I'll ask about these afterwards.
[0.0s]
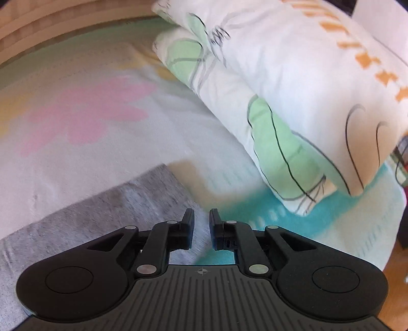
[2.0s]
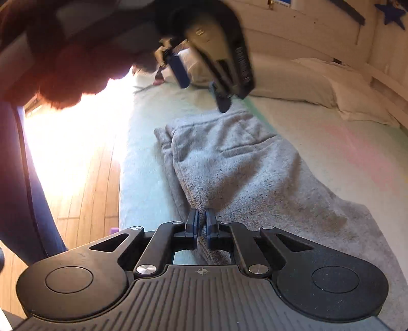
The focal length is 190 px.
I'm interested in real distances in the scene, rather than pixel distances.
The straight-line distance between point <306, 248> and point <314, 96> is 58.5 centimeters.
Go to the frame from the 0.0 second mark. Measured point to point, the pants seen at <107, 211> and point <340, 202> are 36.3 centimeters apart.
